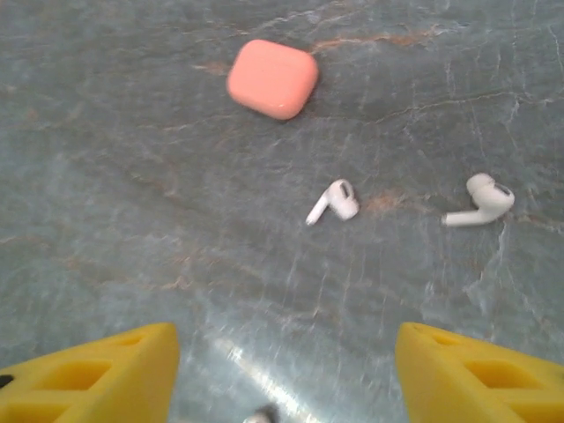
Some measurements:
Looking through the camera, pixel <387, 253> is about 191 mm away.
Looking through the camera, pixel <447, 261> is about 178 mm away.
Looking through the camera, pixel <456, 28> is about 193 mm away.
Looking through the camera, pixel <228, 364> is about 221 mm away.
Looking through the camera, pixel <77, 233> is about 302 mm away.
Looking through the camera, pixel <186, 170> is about 260 mm away.
